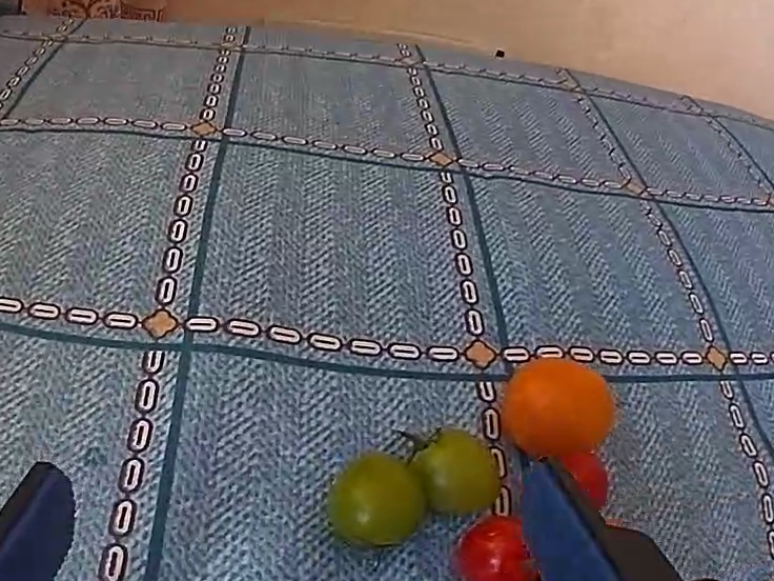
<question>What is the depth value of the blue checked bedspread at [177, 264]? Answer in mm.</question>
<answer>The depth is 265 mm.</answer>
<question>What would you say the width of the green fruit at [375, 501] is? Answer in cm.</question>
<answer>I'd say 3 cm.</answer>
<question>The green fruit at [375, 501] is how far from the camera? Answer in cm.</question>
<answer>The green fruit at [375, 501] sits about 18 cm away.</answer>
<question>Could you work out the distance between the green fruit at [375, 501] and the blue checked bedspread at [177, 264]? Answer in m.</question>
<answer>Estimated: 0.13 m.</answer>
